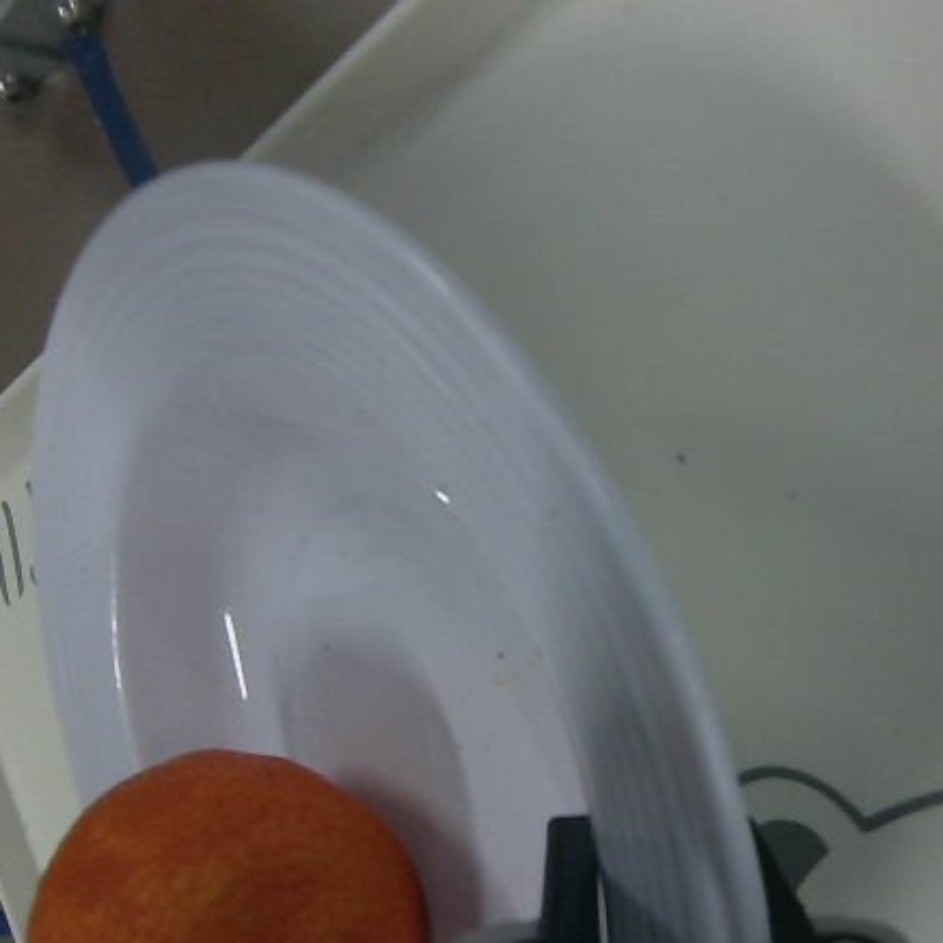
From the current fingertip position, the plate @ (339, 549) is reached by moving 58 millimetres to the left, 48 millimetres up and 37 millimetres forward.
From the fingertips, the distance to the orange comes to 70 millimetres.
